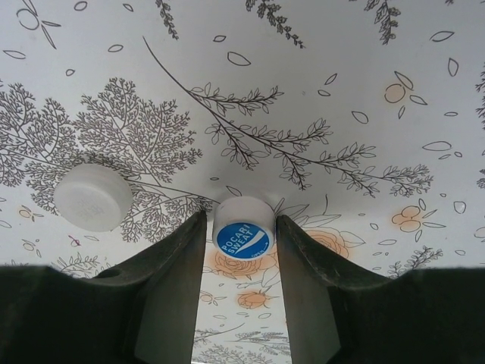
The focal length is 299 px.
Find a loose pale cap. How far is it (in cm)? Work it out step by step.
Pixel: (93, 197)
Edges: (64, 177), (125, 218)
Apparent span = sqrt((125 - 64)^2 + (218 - 177)^2) = 73 px
Real span: about 3.1 cm
Depth = focal length * real span / apparent span = 299 * 3.1 / 73 = 12.7 cm
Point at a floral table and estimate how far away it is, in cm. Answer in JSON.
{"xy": [341, 76], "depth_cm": 10.7}
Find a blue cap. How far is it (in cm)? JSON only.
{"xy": [243, 239], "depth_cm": 13.6}
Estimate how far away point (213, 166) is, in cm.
13.3
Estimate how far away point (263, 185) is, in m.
0.137
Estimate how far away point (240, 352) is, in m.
0.237
